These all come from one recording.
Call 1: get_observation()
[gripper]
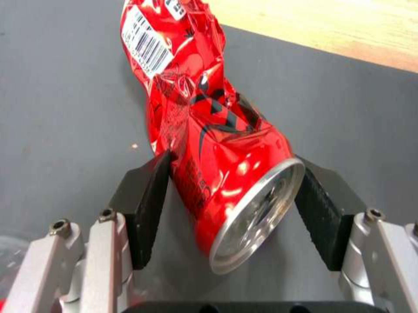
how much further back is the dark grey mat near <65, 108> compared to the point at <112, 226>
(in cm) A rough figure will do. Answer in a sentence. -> The camera's distance to the dark grey mat near <65, 108> is greater than its distance to the point at <112, 226> by 8 centimetres.
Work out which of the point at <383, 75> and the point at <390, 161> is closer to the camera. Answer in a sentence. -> Between the point at <383, 75> and the point at <390, 161>, the one more in the foreground is the point at <390, 161>.
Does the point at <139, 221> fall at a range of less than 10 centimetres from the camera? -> Yes.
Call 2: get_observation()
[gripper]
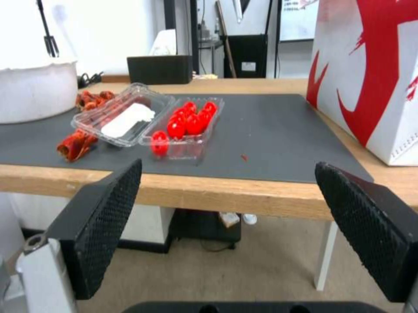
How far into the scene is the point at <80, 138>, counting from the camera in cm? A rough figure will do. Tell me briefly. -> The point at <80, 138> is at a depth of 32 centimetres.
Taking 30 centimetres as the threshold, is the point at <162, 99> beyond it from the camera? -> Yes.
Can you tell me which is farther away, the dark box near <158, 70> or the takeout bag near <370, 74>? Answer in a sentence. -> Looking at the dark box near <158, 70> and the takeout bag near <370, 74>, the one further back is the dark box.
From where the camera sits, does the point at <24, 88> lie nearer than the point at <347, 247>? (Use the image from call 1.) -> No.
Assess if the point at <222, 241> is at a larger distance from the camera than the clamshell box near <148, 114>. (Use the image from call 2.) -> Yes.
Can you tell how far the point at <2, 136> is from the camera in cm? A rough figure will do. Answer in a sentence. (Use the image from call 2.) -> The distance between the lens and the point at <2, 136> is 42 centimetres.
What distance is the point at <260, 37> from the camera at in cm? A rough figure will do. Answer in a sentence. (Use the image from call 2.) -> The camera is separated from the point at <260, 37> by 254 centimetres.
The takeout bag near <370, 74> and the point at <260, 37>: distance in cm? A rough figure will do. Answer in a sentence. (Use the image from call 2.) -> The segment joining the takeout bag near <370, 74> and the point at <260, 37> has a length of 249 centimetres.
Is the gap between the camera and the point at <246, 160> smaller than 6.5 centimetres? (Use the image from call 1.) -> No.
